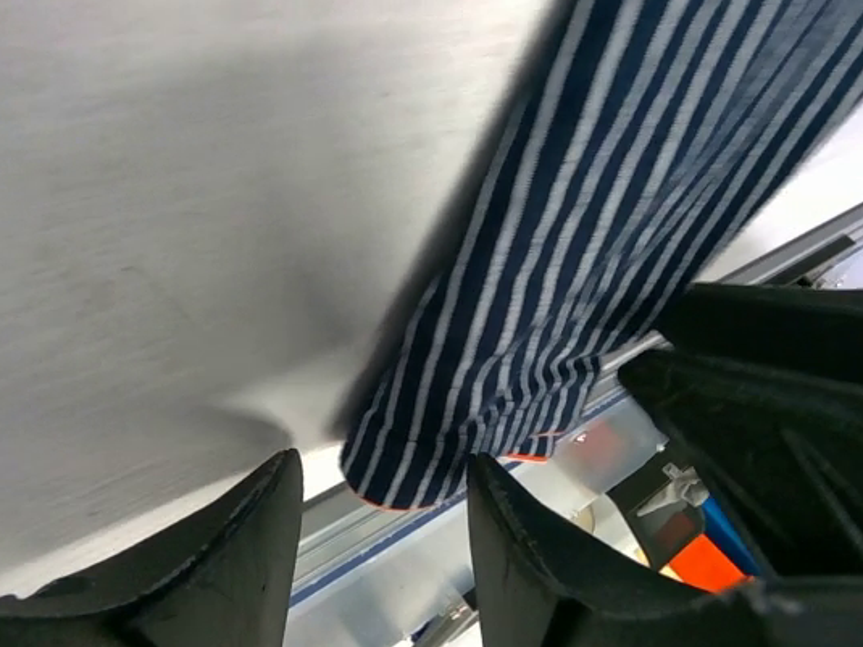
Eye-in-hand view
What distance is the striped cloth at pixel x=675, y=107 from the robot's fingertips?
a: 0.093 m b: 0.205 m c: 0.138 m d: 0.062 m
a
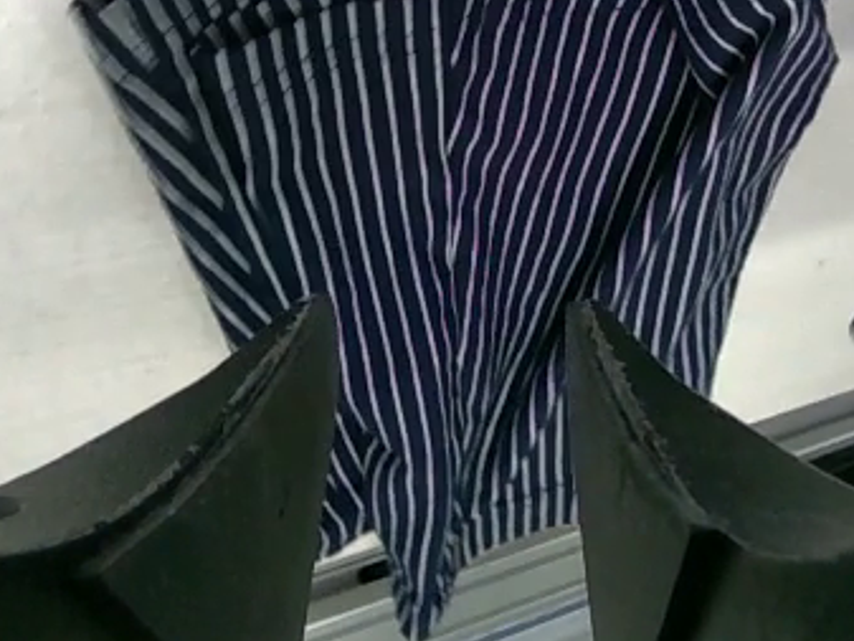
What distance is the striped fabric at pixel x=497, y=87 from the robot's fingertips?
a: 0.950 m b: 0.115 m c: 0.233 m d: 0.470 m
b
